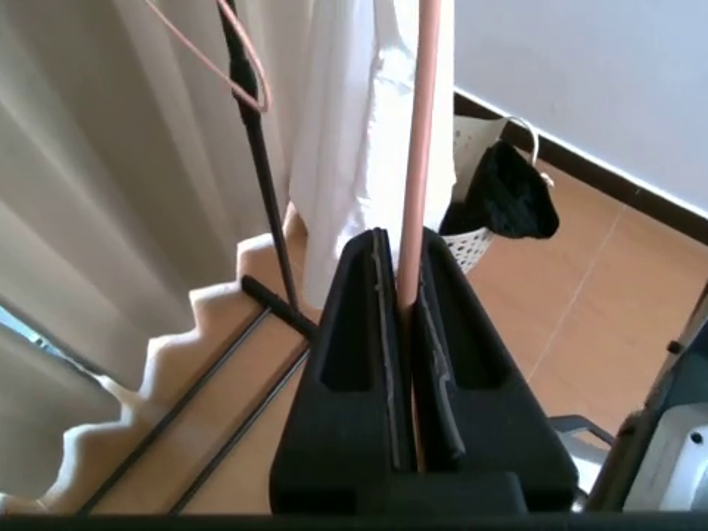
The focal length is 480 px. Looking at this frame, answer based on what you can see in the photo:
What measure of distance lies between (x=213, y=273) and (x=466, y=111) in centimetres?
104.5

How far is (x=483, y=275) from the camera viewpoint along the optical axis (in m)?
1.437

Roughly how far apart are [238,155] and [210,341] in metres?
0.511

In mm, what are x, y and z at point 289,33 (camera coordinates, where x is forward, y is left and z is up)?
(1012, 135, 489)

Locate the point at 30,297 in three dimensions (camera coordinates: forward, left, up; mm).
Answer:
(776, 522, -51)

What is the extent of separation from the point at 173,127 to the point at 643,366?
1292 millimetres

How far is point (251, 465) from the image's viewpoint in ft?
3.770

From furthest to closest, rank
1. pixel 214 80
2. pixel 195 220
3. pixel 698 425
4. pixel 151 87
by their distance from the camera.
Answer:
pixel 195 220, pixel 214 80, pixel 151 87, pixel 698 425

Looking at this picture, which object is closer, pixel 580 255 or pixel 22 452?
pixel 22 452

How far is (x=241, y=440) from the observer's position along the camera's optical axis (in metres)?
1.179

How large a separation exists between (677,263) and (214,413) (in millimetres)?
1408

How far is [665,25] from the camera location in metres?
1.156

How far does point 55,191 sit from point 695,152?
1.538 meters

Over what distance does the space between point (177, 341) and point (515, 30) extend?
4.266 ft

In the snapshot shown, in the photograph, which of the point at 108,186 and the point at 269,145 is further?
the point at 269,145

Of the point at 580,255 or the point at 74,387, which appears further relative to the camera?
the point at 580,255

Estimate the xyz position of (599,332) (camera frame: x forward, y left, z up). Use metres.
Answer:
(1.339, -0.685, -0.187)

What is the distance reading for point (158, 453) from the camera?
3.821ft

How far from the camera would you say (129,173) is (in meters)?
0.903

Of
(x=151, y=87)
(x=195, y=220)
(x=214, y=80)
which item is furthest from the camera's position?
(x=195, y=220)

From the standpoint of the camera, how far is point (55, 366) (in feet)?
3.005

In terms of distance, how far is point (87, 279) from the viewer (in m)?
0.941

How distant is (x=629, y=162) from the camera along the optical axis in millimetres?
1473
